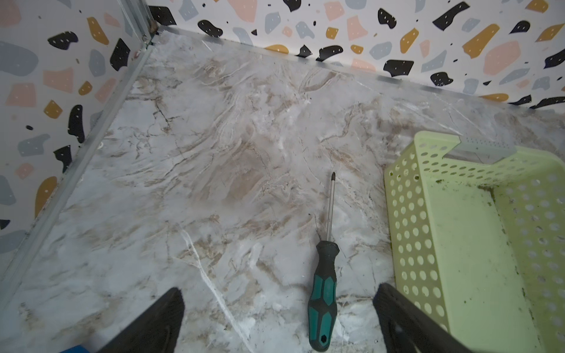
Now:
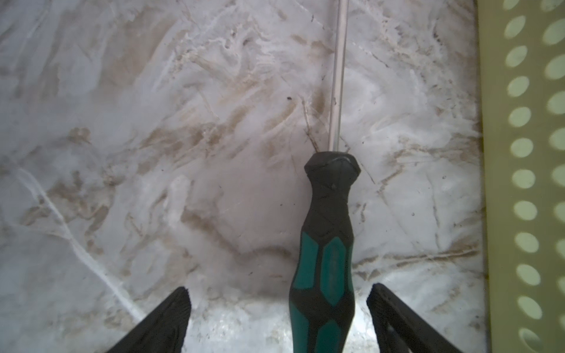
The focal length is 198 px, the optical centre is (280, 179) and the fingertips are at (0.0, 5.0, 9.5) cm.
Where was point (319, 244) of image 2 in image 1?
[323, 279]
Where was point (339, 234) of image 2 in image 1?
[331, 275]
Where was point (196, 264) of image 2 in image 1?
[261, 288]
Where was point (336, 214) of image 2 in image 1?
[329, 267]
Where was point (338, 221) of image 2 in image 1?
[330, 270]
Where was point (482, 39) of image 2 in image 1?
[387, 202]
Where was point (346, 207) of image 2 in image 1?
[333, 266]
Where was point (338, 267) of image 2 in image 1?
[331, 289]
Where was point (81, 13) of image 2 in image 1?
[224, 167]
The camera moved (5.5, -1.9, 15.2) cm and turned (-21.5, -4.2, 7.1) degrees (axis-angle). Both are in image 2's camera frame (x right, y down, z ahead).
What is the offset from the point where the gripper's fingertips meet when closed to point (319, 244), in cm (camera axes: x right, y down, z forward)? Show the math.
In image 1: (323, 279)
Lens distortion: small, but non-square pixels can throw off triangulation
Estimated depth ≈ 9.4 cm
Right of the camera ≈ 1.9 cm
Down from the camera ≈ 2.9 cm
From the fingertips = (right, down, depth) - fingertips = (1.9, 2.9, 9.4) - (0.0, 5.0, 9.5) = (1.9, -2.1, -0.1) cm
Between the fingers? no
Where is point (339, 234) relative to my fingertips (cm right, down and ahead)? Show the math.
In image 1: (331, 275)
Lens distortion: small, but non-square pixels can throw off triangulation
Estimated depth ≈ 9.3 cm
Right of the camera ≈ 2.8 cm
Down from the camera ≈ 2.4 cm
From the fingertips = (right, down, depth) - fingertips = (2.8, 2.4, 9.3) - (0.0, 5.0, 9.5) = (2.8, -2.6, -0.2) cm
Between the fingers? no
